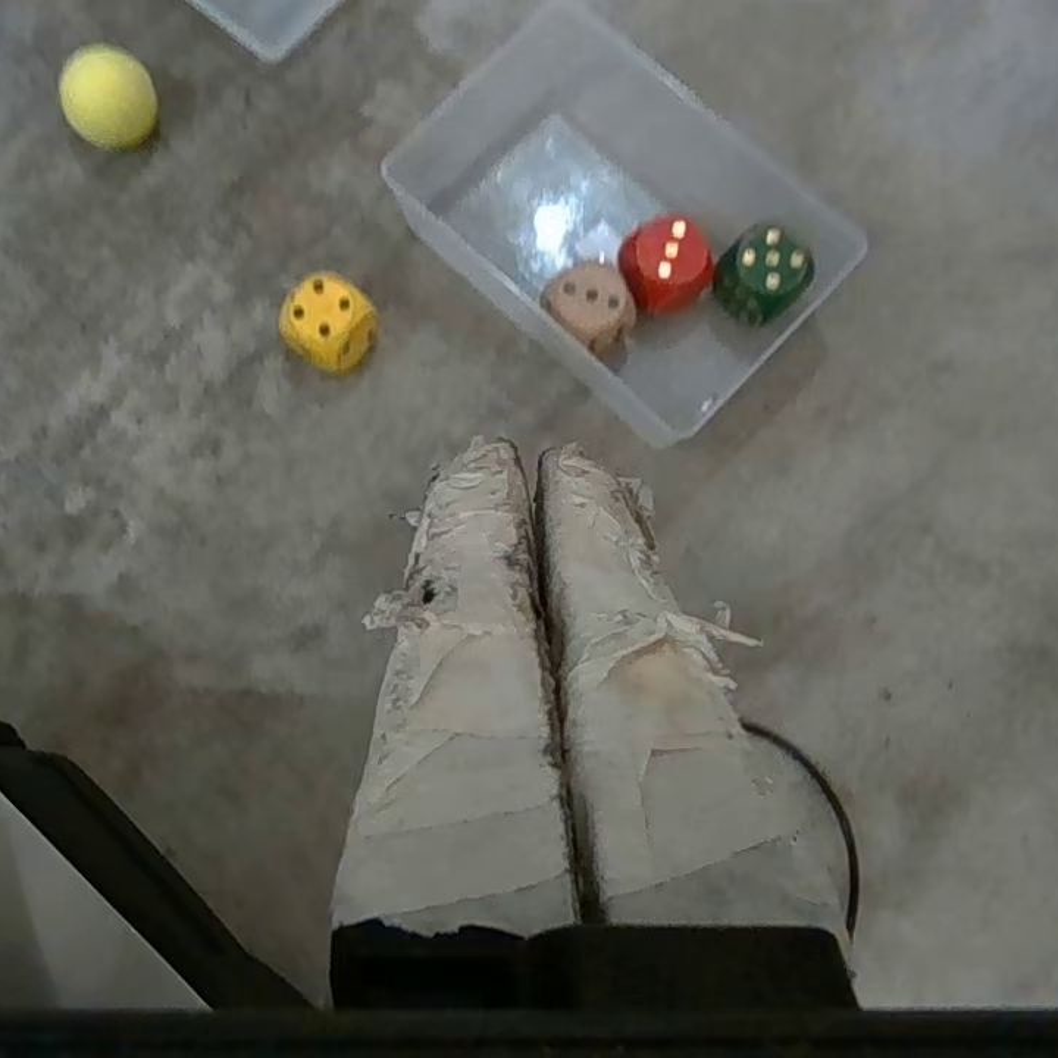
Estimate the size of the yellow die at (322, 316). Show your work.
Physical size ≈ 6.3 cm
Endpoints: (290, 292), (368, 350)
Size in the image = √((368 − 290)² + (350 − 292)²) = 97 px
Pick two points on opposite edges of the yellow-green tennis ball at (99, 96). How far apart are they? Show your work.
Physical size ≈ 6.5 cm
Endpoints: (60, 96), (156, 96)
Size in the image = 156 − 60 = 96 px
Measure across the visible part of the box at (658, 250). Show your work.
Physical size ≈ 27.8 cm
Endpoints: (466, 78), (771, 351)
Size in the image = √((771 − 466)² + (351 − 78)²) = 409 px
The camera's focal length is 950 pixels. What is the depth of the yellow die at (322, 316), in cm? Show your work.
Distance from the camera = focal length × physical size / size in the image = 950 × 6.3 / 97 = 61.7 cm
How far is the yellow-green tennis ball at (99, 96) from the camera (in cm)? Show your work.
Distance from the camera = focal length × physical size / size in the image = 950 × 6.5 / 96 = 64.3 cm
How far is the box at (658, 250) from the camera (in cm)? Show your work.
Distance from the camera = focal length × physical size / size in the image = 950 × 27.8 / 409 = 64.6 cm
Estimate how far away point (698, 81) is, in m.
0.690
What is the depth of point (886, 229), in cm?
66.5
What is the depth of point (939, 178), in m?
0.670
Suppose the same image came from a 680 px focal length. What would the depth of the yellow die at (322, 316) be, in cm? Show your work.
Distance from the camera = focal length × physical size / size in the image = 680 × 6.3 / 97 = 44.2 cm
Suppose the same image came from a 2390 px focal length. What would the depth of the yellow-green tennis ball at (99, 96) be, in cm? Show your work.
Distance from the camera = focal length × physical size / size in the image = 2390 × 6.5 / 96 = 161.8 cm
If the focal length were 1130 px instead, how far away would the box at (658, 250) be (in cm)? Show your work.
Distance from the camera = focal length × physical size / size in the image = 1130 × 27.8 / 409 = 76.8 cm
